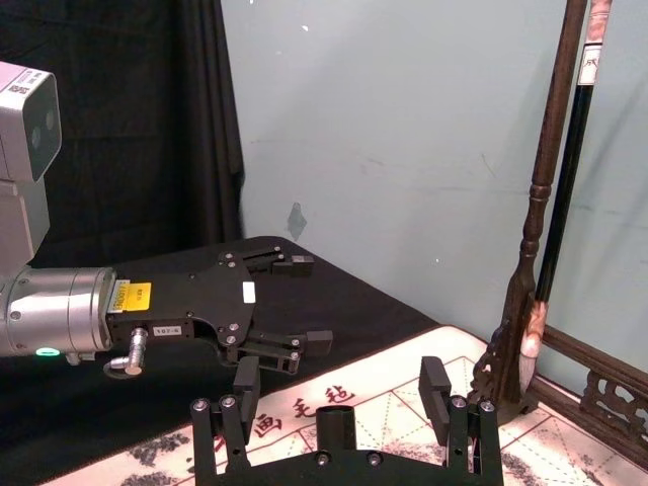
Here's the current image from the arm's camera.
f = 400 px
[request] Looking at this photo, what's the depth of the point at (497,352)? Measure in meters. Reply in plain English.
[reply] The depth of the point at (497,352) is 0.306 meters.
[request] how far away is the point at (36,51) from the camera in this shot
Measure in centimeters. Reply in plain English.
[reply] Along the camera's viewing axis, the point at (36,51) is 67.5 centimeters out.
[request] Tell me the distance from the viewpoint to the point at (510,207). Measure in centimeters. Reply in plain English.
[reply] The depth of the point at (510,207) is 40.2 centimeters.
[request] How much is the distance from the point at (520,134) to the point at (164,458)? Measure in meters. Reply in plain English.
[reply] The straight-line distance between the point at (520,134) and the point at (164,458) is 0.421 meters.
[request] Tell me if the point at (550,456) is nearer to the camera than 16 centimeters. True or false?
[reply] false
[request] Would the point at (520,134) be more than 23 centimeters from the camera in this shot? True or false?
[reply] true
